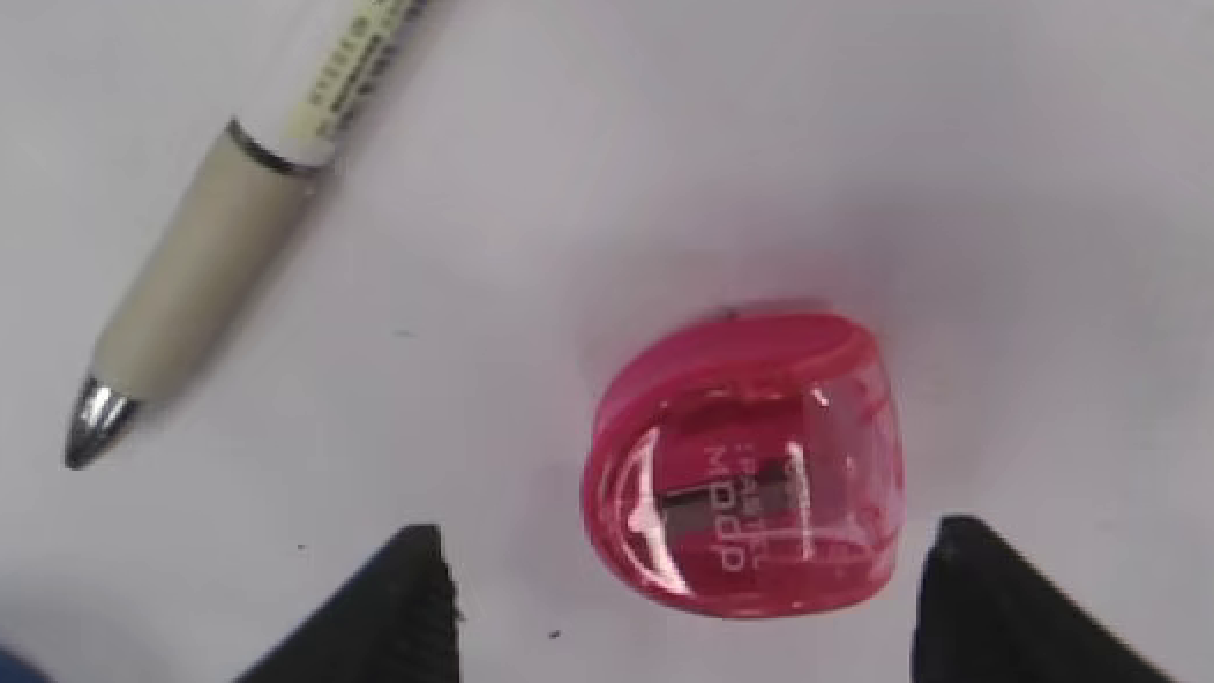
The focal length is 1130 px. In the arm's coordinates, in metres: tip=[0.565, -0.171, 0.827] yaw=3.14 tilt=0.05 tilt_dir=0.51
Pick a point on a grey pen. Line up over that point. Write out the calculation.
Grey pen: pixel (257, 181)
Spot straight below the gripper: (682, 455)
Error right in the image ≈ -0.051 m
Error up in the image ≈ 0.031 m
Image right, in the arm's axes = (cos(yaw), sin(yaw)) = (cos(3.14), sin(3.14)) = (-1.000, 0.002)
Image up, in the arm's axes = (-sin(yaw), cos(yaw)) = (-0.002, -1.000)
Move = error right × image right + error up × image up = -0.051 × (-1.000, 0.002) + 0.031 × (-0.002, -1.000) = (0.051, -0.031) m
Target = tip + move = (0.565, -0.171) + (0.051, -0.031) = (0.616, -0.202) m
Length of the move = √(0.051² + (-0.031)²) = 0.060 m
Lined up before the move (within 0.02 m)? 0.060 ≥ 0.02, so no
